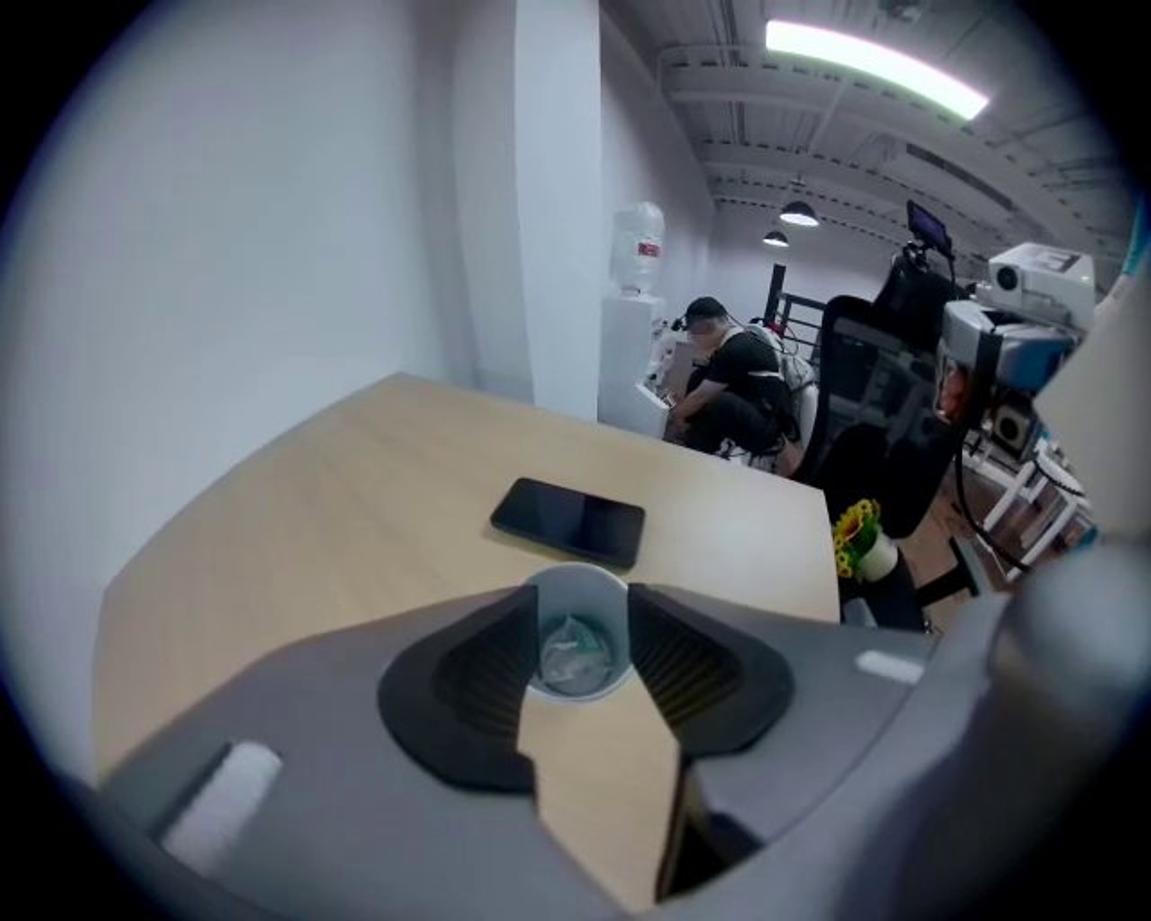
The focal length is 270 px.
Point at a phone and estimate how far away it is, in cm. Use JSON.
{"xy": [569, 520], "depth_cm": 28.9}
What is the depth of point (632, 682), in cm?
17.1
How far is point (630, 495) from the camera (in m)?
0.331
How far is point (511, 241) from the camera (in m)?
0.654
